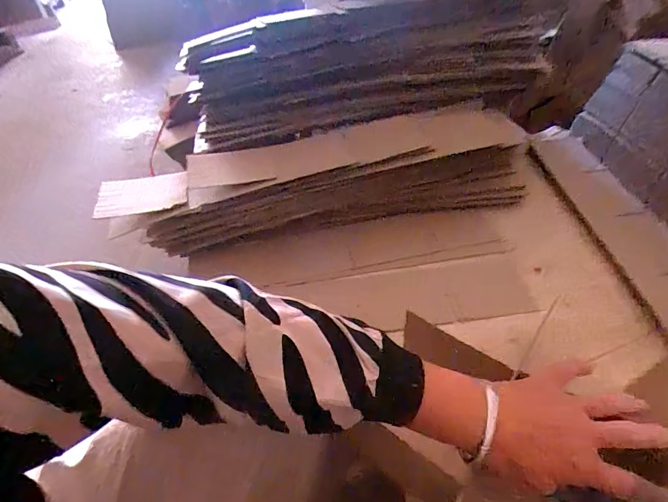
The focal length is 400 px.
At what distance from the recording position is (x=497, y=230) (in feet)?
2.18

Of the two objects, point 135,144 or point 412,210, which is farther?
point 135,144

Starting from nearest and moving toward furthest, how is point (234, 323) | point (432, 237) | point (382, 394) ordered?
point (234, 323)
point (382, 394)
point (432, 237)

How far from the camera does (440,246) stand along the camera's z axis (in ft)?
2.10

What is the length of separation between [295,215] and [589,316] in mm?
450

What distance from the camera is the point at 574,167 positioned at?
841 mm

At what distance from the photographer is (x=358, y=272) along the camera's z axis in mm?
623

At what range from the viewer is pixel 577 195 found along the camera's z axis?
0.86 metres

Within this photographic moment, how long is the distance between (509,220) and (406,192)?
192 mm

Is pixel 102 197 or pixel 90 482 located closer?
pixel 90 482

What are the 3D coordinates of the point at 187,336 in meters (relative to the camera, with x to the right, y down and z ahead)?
(-0.097, 0.056, 0.266)

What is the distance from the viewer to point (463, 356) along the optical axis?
0.41m

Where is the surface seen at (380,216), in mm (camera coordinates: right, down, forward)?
(80, -59, 684)

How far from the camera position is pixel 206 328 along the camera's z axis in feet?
0.90

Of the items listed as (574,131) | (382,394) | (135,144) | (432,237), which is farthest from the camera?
(135,144)

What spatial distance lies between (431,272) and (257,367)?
39.2 centimetres

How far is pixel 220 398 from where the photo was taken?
0.928ft

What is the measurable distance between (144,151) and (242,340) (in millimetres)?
2100

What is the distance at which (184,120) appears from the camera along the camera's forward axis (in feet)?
3.69

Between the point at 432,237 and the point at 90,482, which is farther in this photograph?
the point at 432,237

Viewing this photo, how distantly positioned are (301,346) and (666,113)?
0.81m

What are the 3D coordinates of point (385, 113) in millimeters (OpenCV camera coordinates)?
(84, -223, 653)

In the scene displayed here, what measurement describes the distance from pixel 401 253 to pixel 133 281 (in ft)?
1.44
